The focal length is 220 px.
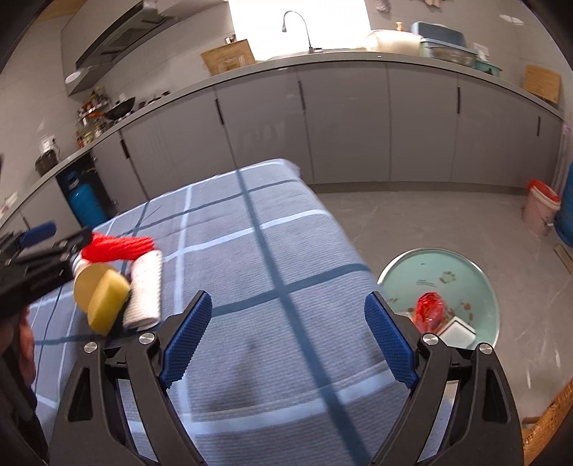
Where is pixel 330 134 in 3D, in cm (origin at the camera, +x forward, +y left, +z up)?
(100.8, -21.4, 50.3)

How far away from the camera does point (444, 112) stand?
0.780 metres

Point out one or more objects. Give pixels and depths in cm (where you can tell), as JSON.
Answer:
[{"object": "red liner", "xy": [547, 190]}, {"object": "crumpled red wrapper", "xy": [430, 308], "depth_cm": 33.7}]

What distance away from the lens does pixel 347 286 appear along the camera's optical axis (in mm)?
185

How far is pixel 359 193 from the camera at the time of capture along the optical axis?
1.204 metres

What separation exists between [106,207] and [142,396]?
216.8 cm

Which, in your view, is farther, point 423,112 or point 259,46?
point 259,46

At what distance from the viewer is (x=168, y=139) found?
1.119 m

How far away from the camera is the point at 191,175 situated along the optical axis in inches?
50.14

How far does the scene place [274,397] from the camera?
120mm

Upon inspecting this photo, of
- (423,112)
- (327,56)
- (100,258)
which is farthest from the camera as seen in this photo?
(423,112)

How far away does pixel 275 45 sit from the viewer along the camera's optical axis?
3.620 ft

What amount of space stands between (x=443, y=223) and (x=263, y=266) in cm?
104.9

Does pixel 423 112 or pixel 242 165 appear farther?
pixel 242 165

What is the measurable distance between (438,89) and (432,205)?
629 mm

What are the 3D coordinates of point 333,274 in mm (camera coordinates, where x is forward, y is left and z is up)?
(199, -43, -35)

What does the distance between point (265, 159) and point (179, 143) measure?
0.544 metres

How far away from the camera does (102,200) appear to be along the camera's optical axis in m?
1.447
